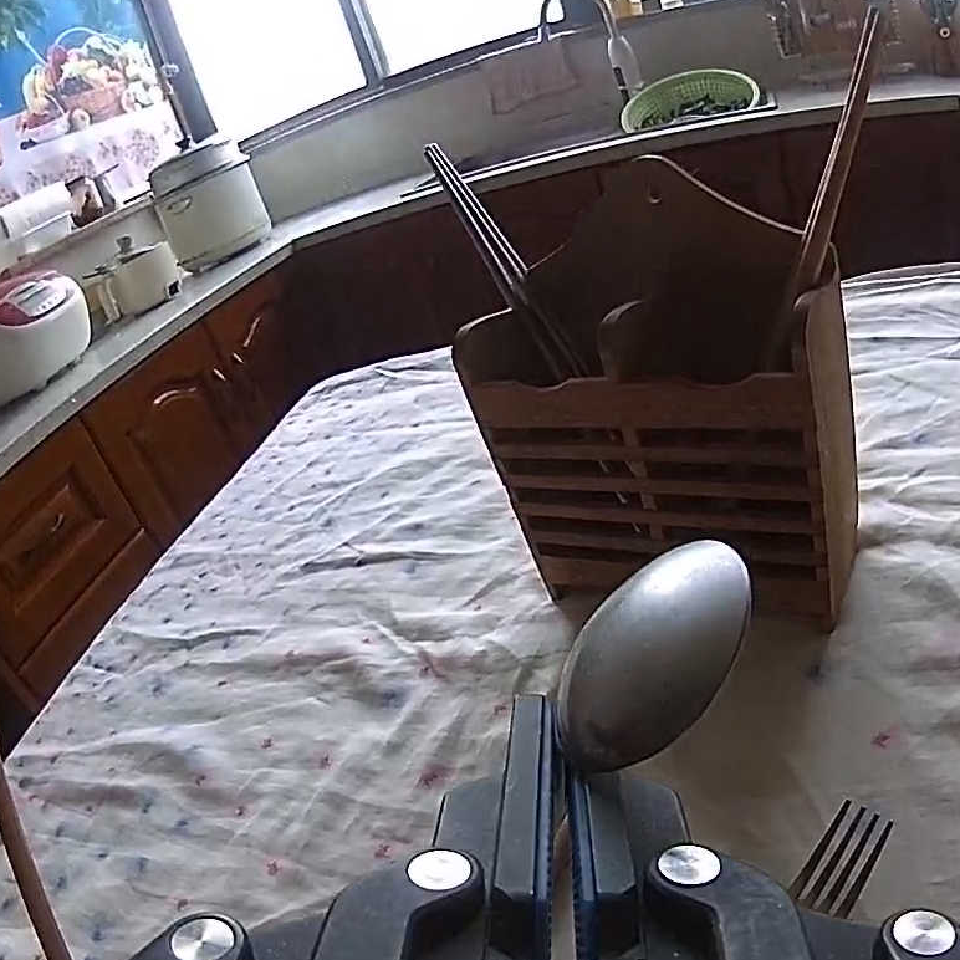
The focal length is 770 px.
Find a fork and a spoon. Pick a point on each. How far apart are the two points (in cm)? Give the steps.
Fork: pixel (853, 841), depth: about 21.4 cm
Spoon: pixel (653, 655), depth: about 9.9 cm
Offset in the image plane: about 11.8 cm
Depth offset = 21.4 - 9.9 = 11.5 cm
Distance = sqrt(offset in the image plane^2 + depth offset^2) = sqrt(11.8^2 + 11.5^2) = 16.5 cm
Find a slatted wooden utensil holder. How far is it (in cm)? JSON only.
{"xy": [611, 470], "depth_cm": 30.9}
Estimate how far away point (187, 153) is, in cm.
155.8
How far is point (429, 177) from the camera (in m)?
1.69
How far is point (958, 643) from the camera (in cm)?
27.1
